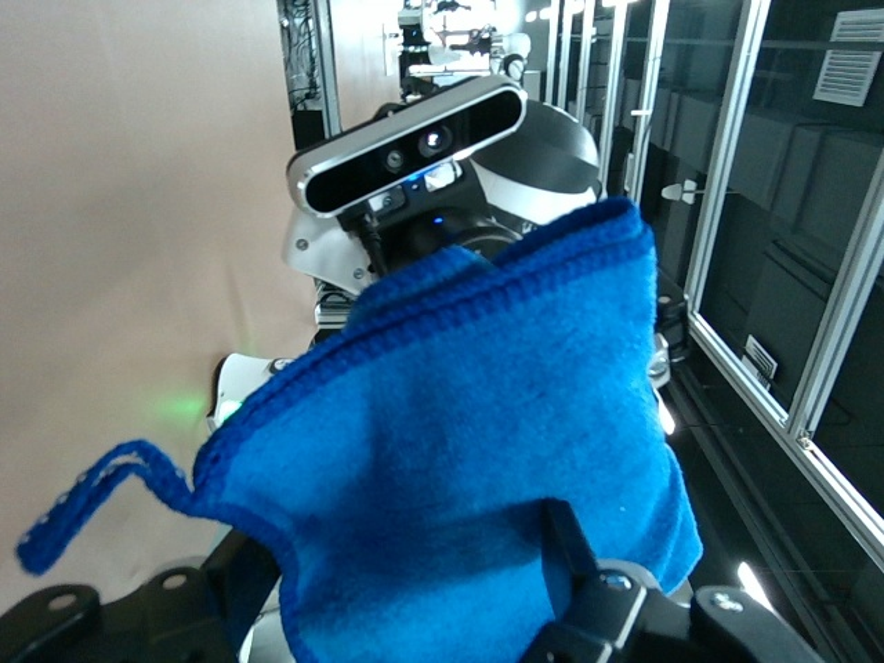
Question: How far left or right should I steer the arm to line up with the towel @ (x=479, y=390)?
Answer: 1.9 cm right.

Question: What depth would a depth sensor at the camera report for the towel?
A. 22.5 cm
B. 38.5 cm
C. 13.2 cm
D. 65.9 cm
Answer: C.

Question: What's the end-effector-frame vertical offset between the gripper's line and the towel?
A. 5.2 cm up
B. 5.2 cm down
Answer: A.

